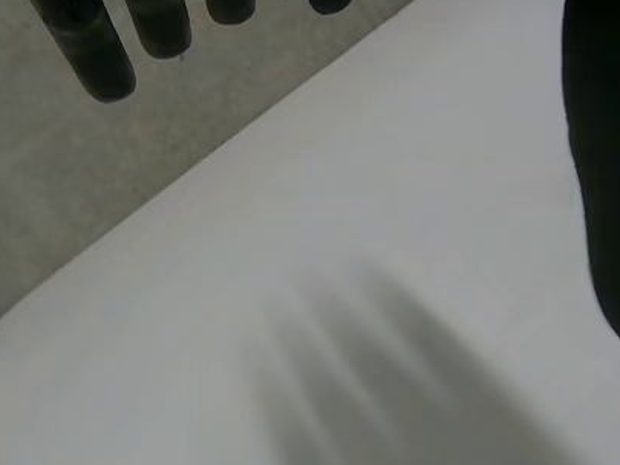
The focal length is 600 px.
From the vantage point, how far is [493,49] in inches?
18.94

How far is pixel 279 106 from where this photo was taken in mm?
678

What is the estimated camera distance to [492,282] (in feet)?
0.908

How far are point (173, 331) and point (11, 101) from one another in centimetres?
33.9

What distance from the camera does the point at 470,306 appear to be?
0.273 metres

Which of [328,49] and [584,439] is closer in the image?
[584,439]

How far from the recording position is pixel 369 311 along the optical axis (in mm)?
312

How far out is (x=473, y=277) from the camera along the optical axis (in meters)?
0.286

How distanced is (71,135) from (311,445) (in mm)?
488

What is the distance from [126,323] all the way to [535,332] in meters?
0.328

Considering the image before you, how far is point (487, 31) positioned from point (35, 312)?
506 millimetres

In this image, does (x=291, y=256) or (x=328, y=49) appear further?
(x=328, y=49)

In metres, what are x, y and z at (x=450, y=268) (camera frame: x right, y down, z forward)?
(0.072, 0.018, 0.302)

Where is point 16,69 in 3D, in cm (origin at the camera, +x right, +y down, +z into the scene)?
(-28.3, -15.8, 60.1)

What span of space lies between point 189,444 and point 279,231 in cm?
17.4

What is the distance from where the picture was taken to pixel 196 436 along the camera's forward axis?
0.314m

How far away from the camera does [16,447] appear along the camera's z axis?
0.423 m

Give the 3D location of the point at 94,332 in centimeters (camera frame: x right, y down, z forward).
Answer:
(-17.2, 8.1, 49.2)

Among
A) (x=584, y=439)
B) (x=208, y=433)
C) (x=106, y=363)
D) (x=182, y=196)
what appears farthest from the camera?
(x=182, y=196)

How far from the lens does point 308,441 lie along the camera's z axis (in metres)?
0.265

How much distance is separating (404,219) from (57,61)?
1.398 feet

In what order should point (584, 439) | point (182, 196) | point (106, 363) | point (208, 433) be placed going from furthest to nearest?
point (182, 196), point (106, 363), point (208, 433), point (584, 439)
